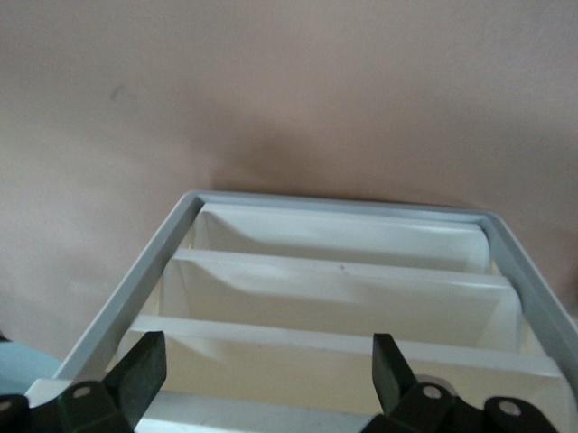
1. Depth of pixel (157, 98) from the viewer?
It's roughly 0.300 m from the lens.
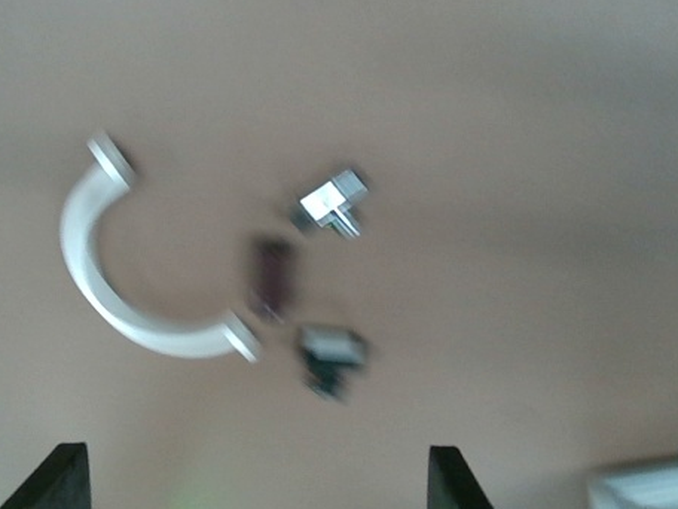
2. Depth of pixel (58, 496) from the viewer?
It's roughly 0.126 m from the lens.
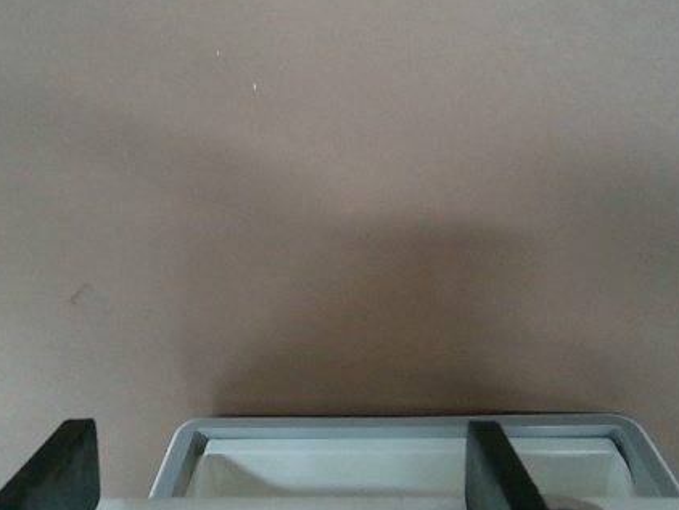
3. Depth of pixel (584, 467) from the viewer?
It's roughly 0.382 m from the lens.
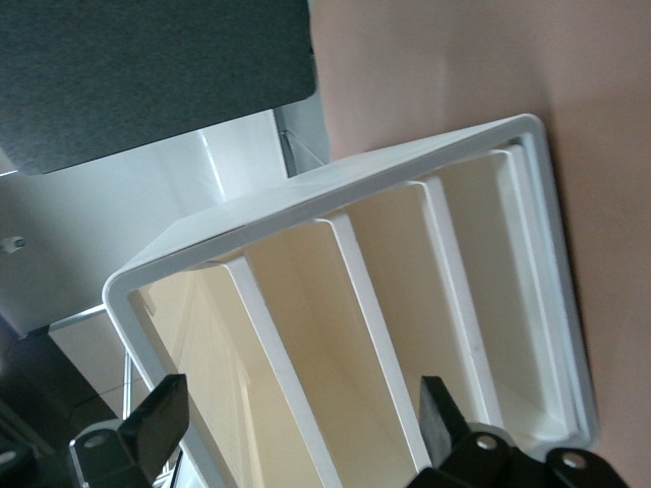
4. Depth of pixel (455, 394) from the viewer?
It's roughly 0.343 m from the lens.
